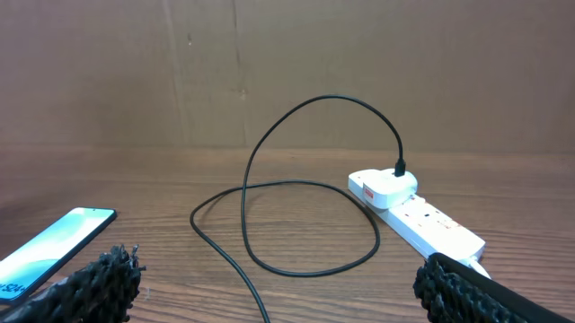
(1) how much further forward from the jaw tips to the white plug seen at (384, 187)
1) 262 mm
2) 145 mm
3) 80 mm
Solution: 1)
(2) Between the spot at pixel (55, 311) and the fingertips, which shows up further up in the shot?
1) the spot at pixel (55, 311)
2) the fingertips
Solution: 2)
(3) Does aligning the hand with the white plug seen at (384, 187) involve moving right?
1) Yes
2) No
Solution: 1)
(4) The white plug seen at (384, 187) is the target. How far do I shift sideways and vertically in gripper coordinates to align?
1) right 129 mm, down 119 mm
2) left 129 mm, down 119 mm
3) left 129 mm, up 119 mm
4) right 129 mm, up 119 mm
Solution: 1)
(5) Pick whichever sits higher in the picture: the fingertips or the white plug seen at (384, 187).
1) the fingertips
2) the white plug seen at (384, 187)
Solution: 2)
